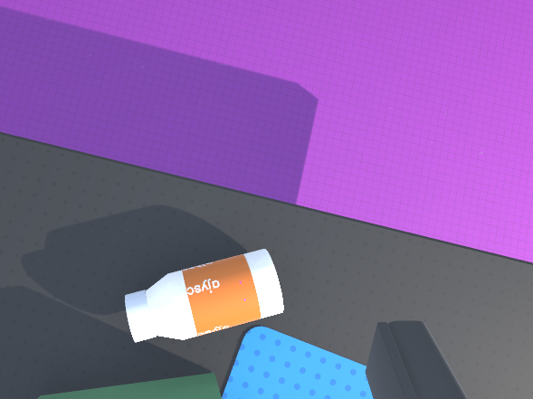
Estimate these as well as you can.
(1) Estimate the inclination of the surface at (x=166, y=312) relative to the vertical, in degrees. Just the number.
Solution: 66
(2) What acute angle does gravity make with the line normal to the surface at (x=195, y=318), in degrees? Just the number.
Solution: 21
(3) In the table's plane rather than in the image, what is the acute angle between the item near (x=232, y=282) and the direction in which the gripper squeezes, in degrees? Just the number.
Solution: 15
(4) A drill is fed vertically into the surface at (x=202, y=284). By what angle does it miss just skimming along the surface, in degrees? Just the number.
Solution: 60
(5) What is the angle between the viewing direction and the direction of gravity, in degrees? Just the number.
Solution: 11
